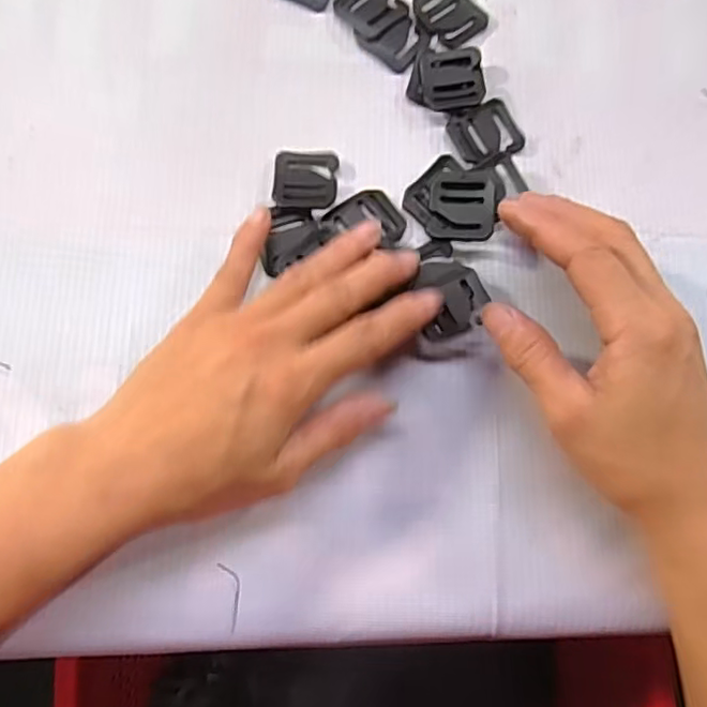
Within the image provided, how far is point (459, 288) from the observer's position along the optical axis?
0.975ft

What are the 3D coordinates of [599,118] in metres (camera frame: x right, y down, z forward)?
(0.126, -0.121, 0.338)

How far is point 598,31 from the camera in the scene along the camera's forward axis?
1.151 feet

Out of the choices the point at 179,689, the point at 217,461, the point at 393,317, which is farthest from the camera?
the point at 179,689

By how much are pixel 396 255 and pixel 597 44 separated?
0.174m

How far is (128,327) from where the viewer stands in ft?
0.965

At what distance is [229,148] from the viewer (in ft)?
1.060

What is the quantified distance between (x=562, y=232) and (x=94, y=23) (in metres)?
0.267

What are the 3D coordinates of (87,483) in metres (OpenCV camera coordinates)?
(-0.094, 0.046, 0.223)

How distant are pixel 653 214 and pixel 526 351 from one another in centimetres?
12.0

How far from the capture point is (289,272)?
0.900 feet

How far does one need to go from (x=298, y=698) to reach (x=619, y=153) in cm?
35.7

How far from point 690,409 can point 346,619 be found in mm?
158

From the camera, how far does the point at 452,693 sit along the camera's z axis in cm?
39.4

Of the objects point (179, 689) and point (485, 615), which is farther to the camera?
point (179, 689)

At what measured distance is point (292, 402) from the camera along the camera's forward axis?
24.4cm

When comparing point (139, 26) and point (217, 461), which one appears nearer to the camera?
point (217, 461)

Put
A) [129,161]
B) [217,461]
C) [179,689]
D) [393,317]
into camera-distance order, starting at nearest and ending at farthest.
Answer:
[217,461] < [393,317] < [129,161] < [179,689]

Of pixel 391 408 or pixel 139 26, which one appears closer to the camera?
pixel 391 408

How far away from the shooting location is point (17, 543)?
0.698ft

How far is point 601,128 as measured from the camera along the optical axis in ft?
1.103

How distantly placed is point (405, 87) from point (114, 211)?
0.160m

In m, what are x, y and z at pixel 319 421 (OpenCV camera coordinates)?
(-0.014, 0.028, 0.263)
